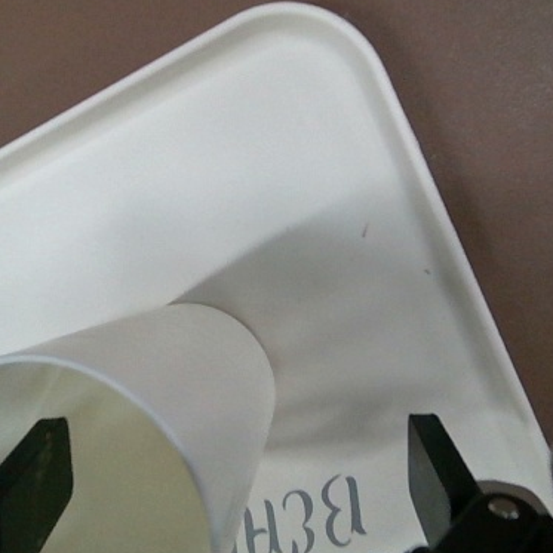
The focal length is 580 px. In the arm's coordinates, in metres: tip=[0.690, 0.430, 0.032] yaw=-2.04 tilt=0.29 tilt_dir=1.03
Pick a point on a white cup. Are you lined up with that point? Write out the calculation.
White cup: pixel (165, 398)
Where the gripper would land: (255, 402)
Error right in the picture ≈ -0.002 m
Error up in the picture ≈ 0.025 m
Picture right, in the arm's axes = (cos(yaw), sin(yaw)) = (cos(-2.04), sin(-2.04)) = (-0.452, -0.892)
Picture up, in the arm's axes = (-sin(yaw), cos(yaw)) = (0.892, -0.452)
Move = error right × picture right + error up × picture up = -0.002 × (-0.452, -0.892) + 0.025 × (0.892, -0.452) = (0.023, -0.010) m
Goal = tip + move = (0.690, 0.430) + (0.023, -0.010) = (0.713, 0.420) m
Length of the move = √(0.023² + (-0.010)²) = 0.025 m
Lined up (within 0.02 m)? 0.025 ≥ 0.02, so no
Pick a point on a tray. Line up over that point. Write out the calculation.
Tray: pixel (248, 177)
Where the gripper would land: (255, 402)
Error right in the picture ≈ -0.006 m
Error up in the picture ≈ 0.070 m
Picture right, in the arm's axes = (cos(yaw), sin(yaw)) = (cos(-2.04), sin(-2.04)) = (-0.452, -0.892)
Picture up, in the arm's axes = (-sin(yaw), cos(yaw)) = (0.892, -0.452)
Move = error right × picture right + error up × picture up = -0.006 × (-0.452, -0.892) + 0.070 × (0.892, -0.452) = (0.065, -0.026) m
Goal = tip + move = (0.690, 0.430) + (0.065, -0.026) = (0.755, 0.404) m
Length of the move = √(0.065² + (-0.026)²) = 0.070 m
Lined up before moving (within 0.02 m)? 0.070 ≥ 0.02, so no
